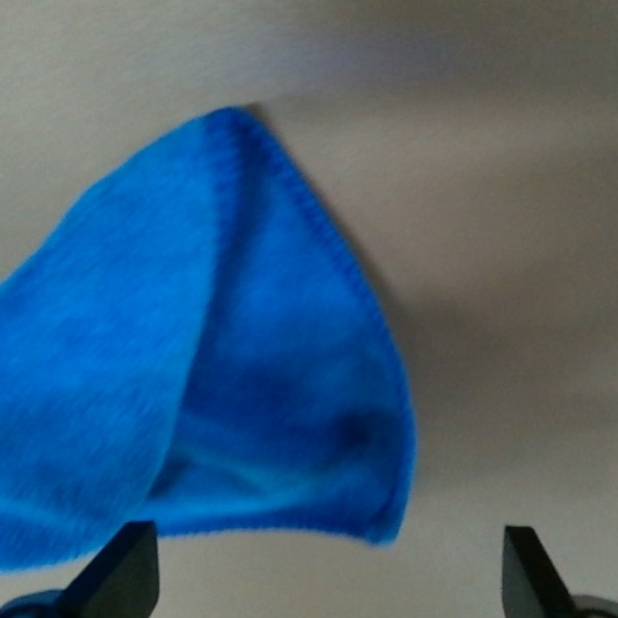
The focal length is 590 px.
To reach the towel at (160, 398), the hand has to go left.
The TCP, moving up or down in the tool frame to center on the towel at (160, 398), needs to go 1.7 inches up.
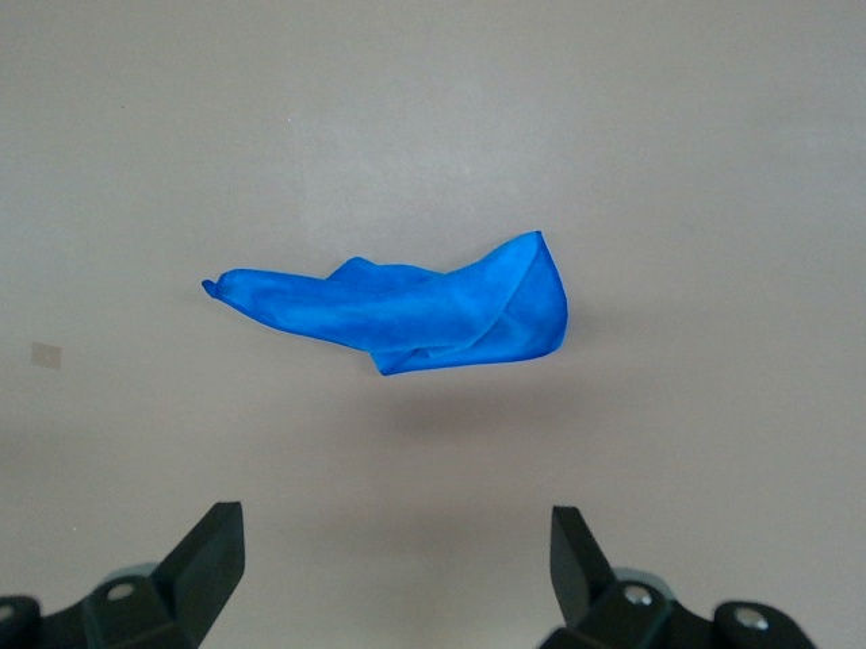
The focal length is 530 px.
The TCP, moving up or down in the tool frame to center on the towel at (413, 311), needs to go 1.4 inches up.
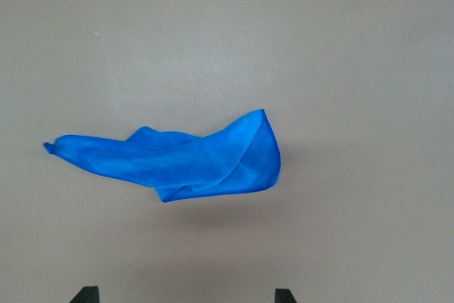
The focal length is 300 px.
The TCP, moving up or down in the tool frame to center on the blue towel at (179, 160), needs to go 2.6 inches up.
